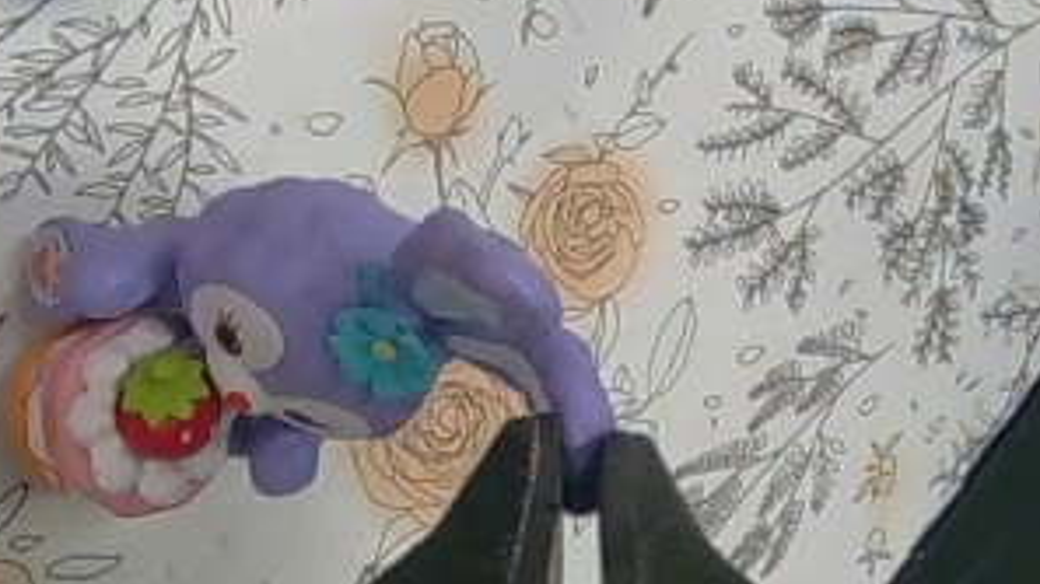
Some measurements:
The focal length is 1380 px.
Operator: Would the NumPy slice img[:, :img.shape[1] // 2] include the strawberry cake? Format: JSON
Robot: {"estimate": "yes"}
Operator: If this picture were projected onto a screen, which side would the strawberry cake be on for the audience in front: left or right? Format: JSON
Robot: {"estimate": "left"}
